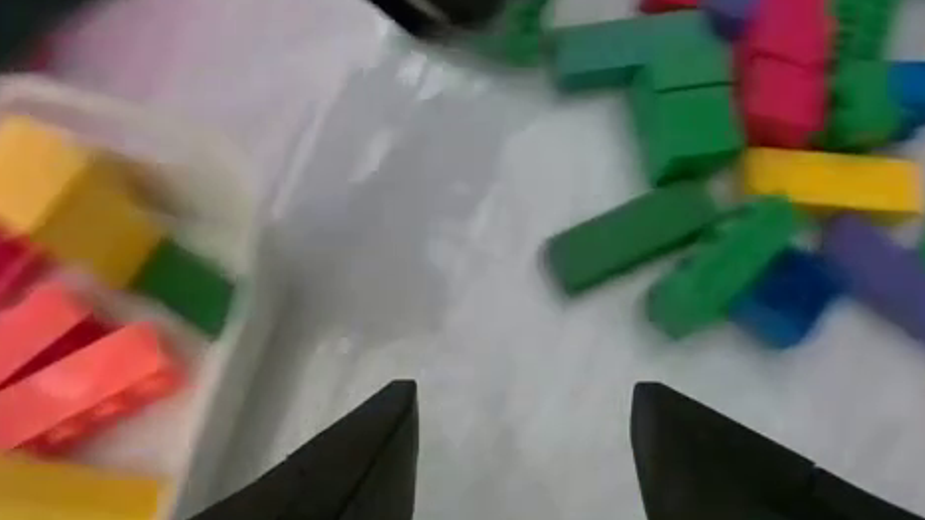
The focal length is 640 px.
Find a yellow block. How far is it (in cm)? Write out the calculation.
Position in the image: (828, 181)
Opposite edges: (743, 175), (923, 192)
Size in the image = √((923 − 743)² + (192 − 175)²) = 181 px
True size ≈ 7.9 cm
Distance from the camera = focal length × true size ÷ size in the image = 640 × 7.9 ÷ 181 = 27.9 cm
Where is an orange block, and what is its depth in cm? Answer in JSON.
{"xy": [48, 413], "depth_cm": 21.2}
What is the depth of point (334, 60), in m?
0.29
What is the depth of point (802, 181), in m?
0.27
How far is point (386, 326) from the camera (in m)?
0.26
